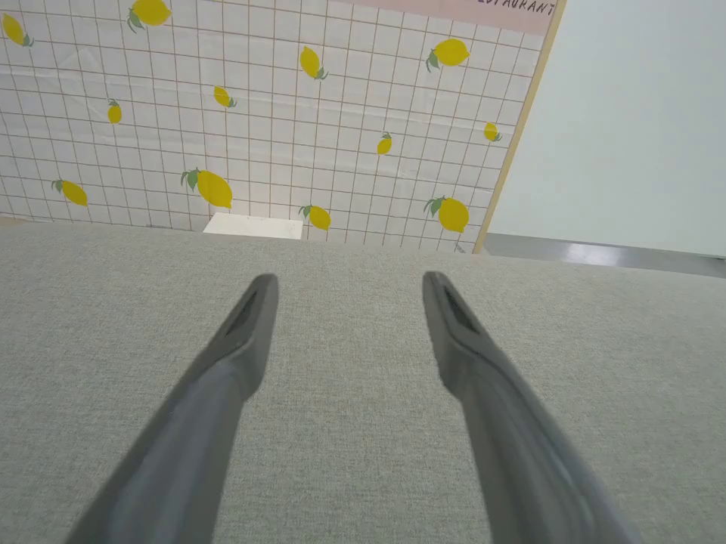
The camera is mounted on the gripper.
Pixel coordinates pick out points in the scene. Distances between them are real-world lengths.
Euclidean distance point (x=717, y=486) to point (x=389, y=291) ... 254 mm
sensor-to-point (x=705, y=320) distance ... 402 mm
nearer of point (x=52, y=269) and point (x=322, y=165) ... Point (x=52, y=269)
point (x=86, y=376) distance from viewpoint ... 225 mm
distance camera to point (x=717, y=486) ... 232 mm
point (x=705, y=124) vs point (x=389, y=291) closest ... Point (x=389, y=291)
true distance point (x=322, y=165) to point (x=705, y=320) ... 720 mm
